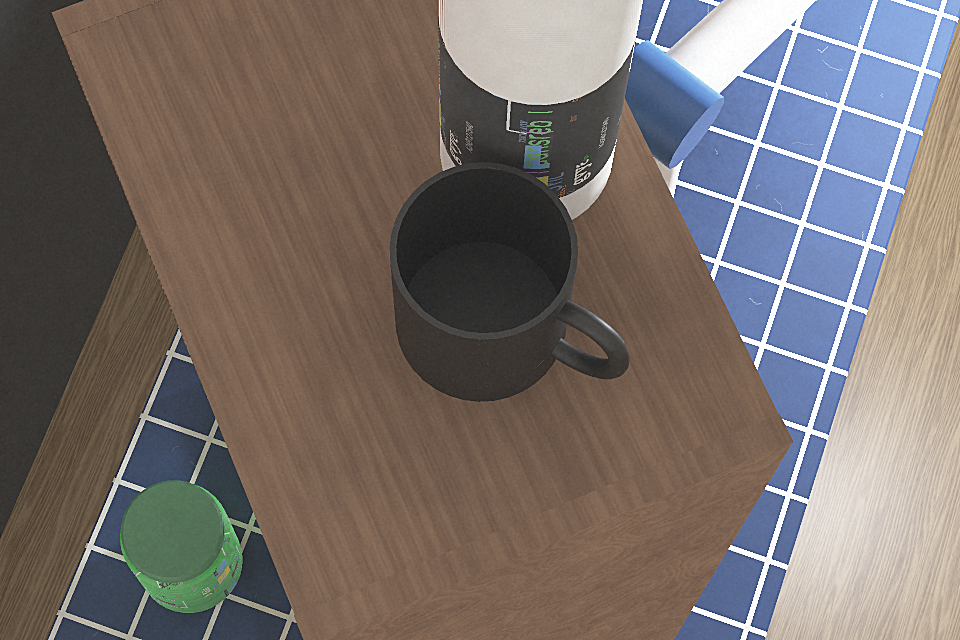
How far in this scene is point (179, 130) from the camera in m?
1.065

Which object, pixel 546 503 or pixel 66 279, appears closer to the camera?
pixel 546 503

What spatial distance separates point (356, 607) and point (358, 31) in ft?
0.985

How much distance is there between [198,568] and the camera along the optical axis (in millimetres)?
1551

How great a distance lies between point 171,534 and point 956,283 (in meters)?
1.447

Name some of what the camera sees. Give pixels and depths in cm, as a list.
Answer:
- jar [181, 546]: 155.5 cm

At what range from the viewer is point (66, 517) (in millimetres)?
2602

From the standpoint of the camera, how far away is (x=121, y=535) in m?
1.559

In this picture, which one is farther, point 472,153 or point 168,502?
point 168,502

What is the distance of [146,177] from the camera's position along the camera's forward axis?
41.59 inches

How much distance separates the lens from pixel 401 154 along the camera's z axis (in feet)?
3.484

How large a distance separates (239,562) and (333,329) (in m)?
0.658

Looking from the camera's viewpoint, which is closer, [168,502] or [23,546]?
[168,502]

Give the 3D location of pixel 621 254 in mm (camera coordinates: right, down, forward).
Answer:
(71, -33, 1047)

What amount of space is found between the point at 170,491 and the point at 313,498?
584 mm

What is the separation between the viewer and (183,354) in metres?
1.732

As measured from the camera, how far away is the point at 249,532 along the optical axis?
5.531 ft

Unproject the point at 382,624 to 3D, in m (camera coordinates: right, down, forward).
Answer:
(-0.047, 0.148, 1.014)
